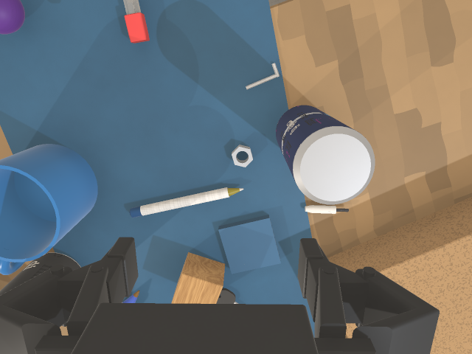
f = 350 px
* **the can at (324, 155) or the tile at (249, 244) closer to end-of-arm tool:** the can
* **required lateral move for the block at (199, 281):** left
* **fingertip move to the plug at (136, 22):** left: 8.3 centimetres, up: 11.5 centimetres, forward: 19.9 centimetres
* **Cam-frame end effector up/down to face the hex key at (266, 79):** up
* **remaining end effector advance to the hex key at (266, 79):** 20.7 centimetres
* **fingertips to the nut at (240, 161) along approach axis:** 20.1 centimetres
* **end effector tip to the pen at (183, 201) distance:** 21.1 centimetres
